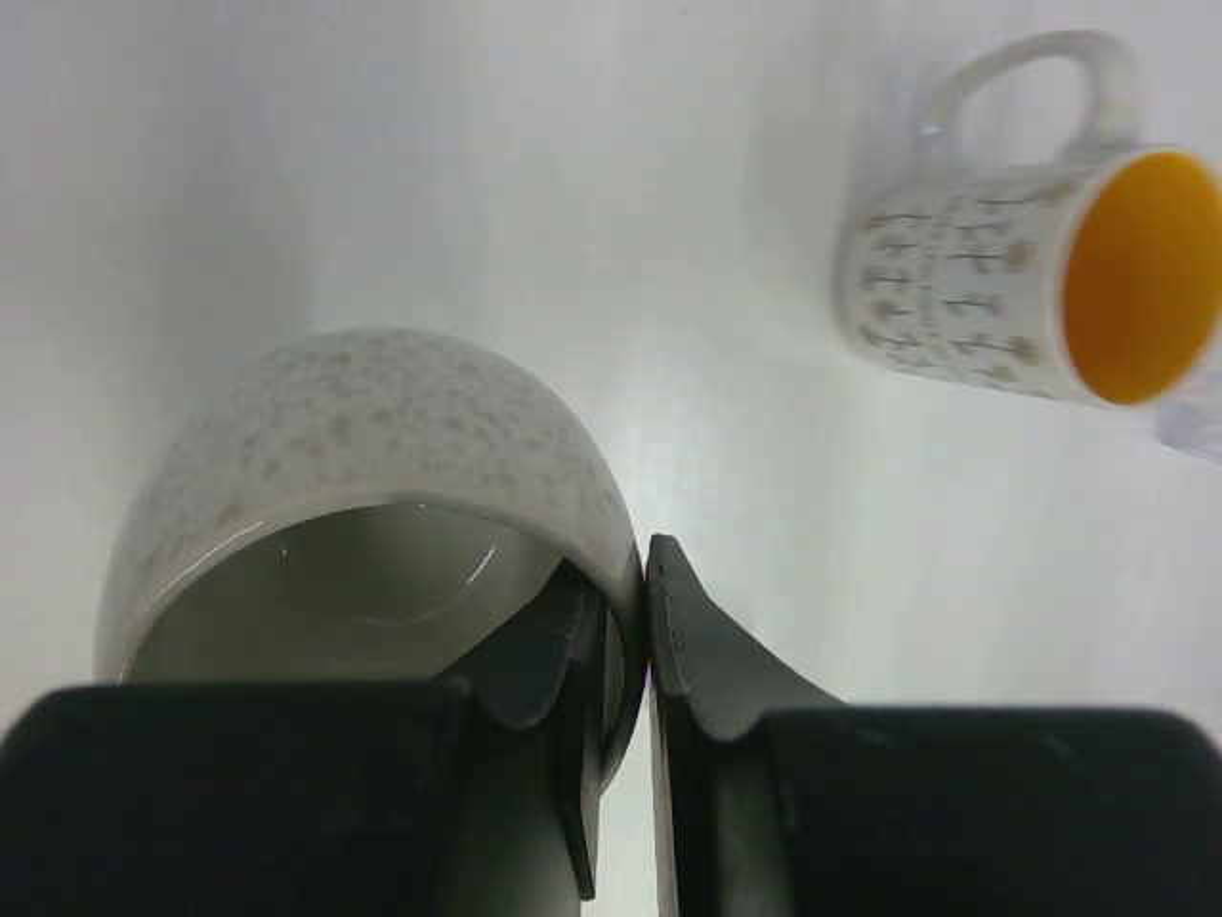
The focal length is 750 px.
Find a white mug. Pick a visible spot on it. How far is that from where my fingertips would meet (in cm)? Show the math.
Where the fingertips would meet: at (625, 555), depth: about 14.9 cm
White mug: at (384, 488), depth: about 9.8 cm
Ahead = object depth - fingertip depth = 9.8 - 14.9 = -5.1 cm
Right of the fingertips: about -3.2 cm
Down from the fingertips: about -1.5 cm
Total distance = sqrt(ahead^2 + right^2 + down^2) = sqrt((-5.1)^2 + (-3.2)^2 + (-1.5)^2) = 6.2 cm
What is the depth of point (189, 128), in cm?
24.8
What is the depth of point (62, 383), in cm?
25.3
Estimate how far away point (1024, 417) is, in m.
0.399
